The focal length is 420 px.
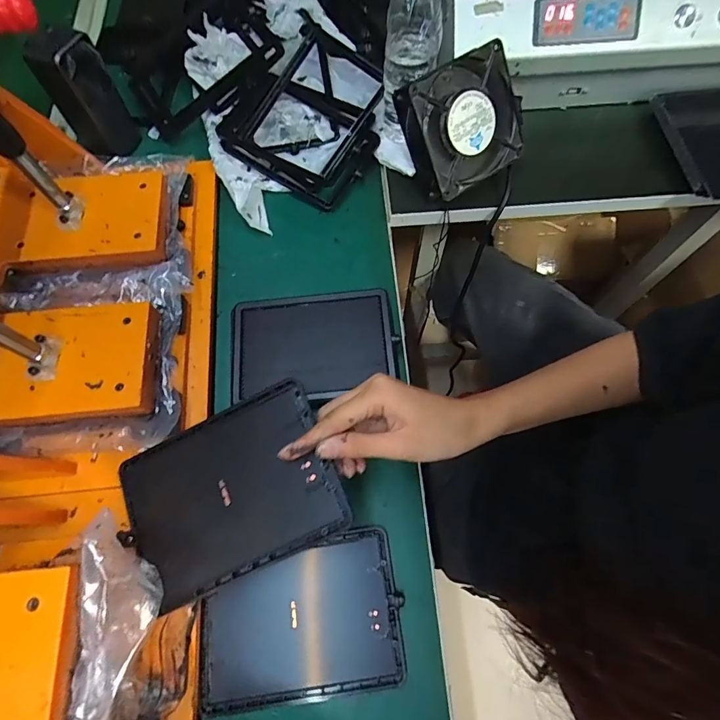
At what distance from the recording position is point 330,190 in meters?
0.492

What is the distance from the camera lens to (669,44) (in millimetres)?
445

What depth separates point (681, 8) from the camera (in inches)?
16.80

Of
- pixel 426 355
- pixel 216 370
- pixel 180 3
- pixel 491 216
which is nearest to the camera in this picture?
pixel 216 370

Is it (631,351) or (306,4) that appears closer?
(631,351)

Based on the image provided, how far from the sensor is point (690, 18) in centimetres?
43.5

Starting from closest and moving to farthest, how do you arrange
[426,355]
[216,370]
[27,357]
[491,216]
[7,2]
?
[7,2], [27,357], [216,370], [491,216], [426,355]

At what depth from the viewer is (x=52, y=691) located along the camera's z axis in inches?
9.33

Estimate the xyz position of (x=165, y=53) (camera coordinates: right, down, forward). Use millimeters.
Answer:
(-267, -422, 584)

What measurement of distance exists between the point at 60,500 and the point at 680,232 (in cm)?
87.6

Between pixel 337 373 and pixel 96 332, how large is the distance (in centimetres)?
22.2

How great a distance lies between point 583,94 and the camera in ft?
1.668

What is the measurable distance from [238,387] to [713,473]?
0.367 m

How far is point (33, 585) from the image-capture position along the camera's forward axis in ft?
0.843

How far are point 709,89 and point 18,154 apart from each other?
0.730 metres

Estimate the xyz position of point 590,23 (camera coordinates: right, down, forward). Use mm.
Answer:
(238, -348, 439)

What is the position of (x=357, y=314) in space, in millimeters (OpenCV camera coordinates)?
(-3, -47, 436)

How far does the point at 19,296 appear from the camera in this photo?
0.406 m

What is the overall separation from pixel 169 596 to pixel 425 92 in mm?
491

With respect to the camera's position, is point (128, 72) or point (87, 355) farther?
point (128, 72)

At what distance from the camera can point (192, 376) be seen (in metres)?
0.419

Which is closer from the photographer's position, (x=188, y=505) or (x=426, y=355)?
(x=188, y=505)

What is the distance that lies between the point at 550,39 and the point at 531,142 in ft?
0.382
